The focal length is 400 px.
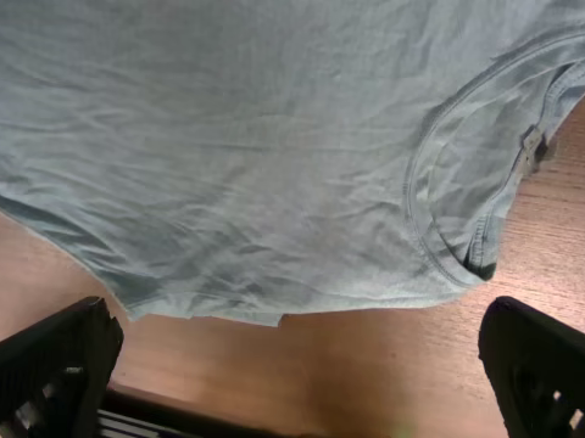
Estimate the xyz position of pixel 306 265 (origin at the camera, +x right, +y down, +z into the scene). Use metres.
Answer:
(0.012, 0.040, 0.337)

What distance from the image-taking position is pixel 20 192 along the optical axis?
0.377 meters

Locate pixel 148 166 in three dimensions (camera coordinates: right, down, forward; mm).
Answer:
(-121, -45, 334)

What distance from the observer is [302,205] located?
316mm

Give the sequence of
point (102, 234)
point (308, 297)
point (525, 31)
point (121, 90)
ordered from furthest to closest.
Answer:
point (102, 234) > point (308, 297) > point (121, 90) > point (525, 31)

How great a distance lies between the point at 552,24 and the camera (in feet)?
0.757

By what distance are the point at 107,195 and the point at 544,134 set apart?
0.347m

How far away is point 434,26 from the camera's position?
245mm

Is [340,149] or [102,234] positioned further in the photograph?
[102,234]

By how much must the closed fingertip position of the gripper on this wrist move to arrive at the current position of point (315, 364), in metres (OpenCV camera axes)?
(0.021, 0.106, 0.287)

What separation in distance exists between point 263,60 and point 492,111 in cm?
15.9

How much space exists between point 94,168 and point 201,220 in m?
0.106

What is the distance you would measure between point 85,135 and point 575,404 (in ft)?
1.197

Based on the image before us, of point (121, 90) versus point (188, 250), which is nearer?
point (121, 90)

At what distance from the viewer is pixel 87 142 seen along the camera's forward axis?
33.8 cm

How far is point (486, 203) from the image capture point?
0.281 m

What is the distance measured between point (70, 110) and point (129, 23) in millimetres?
94

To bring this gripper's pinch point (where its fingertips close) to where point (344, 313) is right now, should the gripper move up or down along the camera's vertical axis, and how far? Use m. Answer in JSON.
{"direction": "down", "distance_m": 0.049}

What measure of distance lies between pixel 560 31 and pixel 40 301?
52.0 cm

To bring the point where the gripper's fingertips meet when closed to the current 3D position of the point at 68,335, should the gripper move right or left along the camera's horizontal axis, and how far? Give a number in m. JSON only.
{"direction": "left", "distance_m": 0.046}

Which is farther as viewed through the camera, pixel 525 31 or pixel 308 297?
pixel 308 297

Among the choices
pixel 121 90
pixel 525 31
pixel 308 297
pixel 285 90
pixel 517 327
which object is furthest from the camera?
pixel 308 297

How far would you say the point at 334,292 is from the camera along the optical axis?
34.1 cm

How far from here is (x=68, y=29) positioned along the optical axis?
302 mm

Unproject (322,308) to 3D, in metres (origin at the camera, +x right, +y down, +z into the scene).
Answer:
(0.027, 0.079, 0.351)

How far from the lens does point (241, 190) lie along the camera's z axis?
322 mm

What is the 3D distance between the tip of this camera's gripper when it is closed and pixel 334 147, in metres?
0.216
